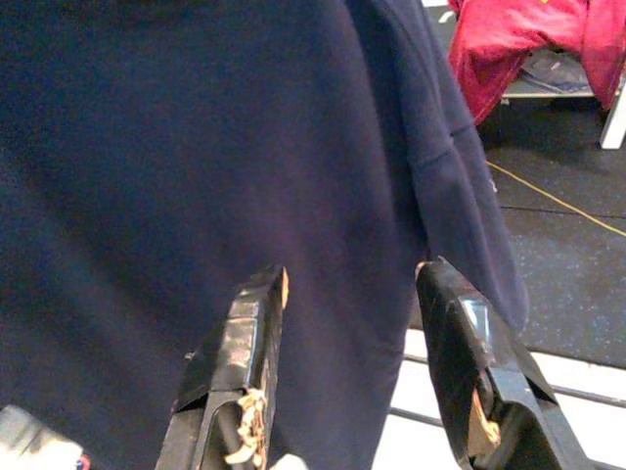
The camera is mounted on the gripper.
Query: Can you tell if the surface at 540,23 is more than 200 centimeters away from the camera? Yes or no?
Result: No.
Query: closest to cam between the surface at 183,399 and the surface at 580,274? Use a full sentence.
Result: Looking at the surface at 183,399 and the surface at 580,274, the camera sits closer to the surface at 183,399.
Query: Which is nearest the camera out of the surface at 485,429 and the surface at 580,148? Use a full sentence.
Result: Looking at the surface at 485,429 and the surface at 580,148, the camera sits closer to the surface at 485,429.
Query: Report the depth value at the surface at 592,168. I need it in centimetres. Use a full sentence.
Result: The scene depth at the surface at 592,168 is 105.3 centimeters.
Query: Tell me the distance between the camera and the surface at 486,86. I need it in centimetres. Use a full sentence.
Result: Seen from the camera, the surface at 486,86 lies at a depth of 99.6 centimeters.
